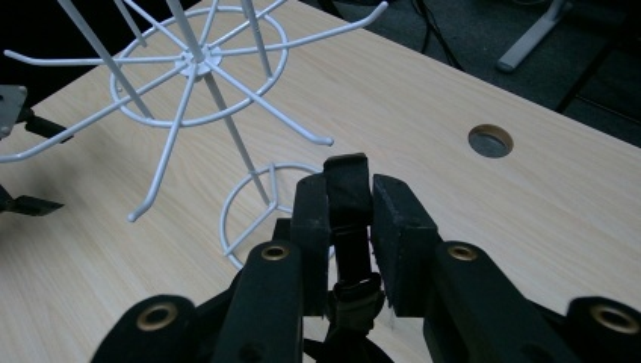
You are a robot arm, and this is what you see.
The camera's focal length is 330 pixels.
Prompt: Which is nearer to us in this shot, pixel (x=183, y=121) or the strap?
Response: The strap, I think.

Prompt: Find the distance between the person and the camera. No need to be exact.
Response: I don't see the person anywhere in the frame.

